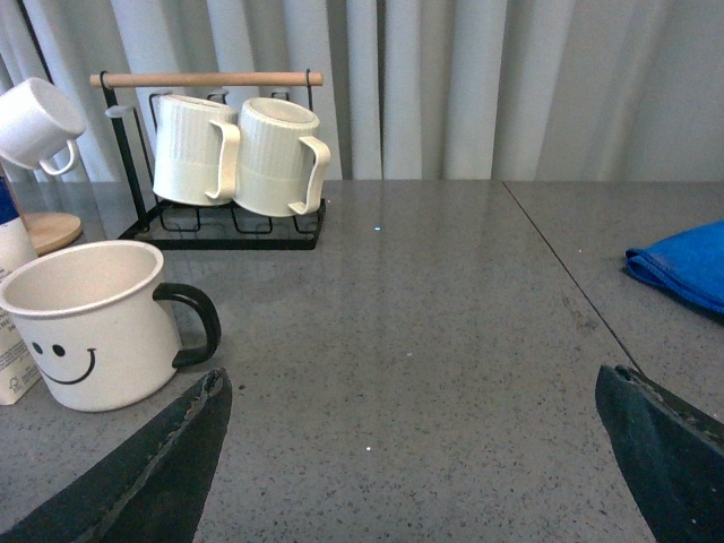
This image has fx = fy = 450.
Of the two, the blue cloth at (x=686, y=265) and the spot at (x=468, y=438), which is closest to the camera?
the spot at (x=468, y=438)
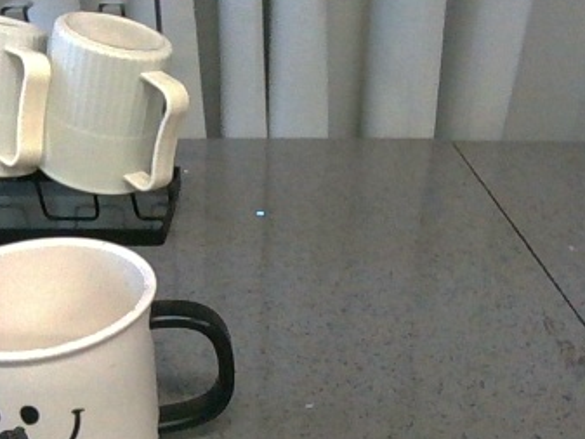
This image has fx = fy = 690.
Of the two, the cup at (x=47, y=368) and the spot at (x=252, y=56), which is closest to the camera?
the cup at (x=47, y=368)
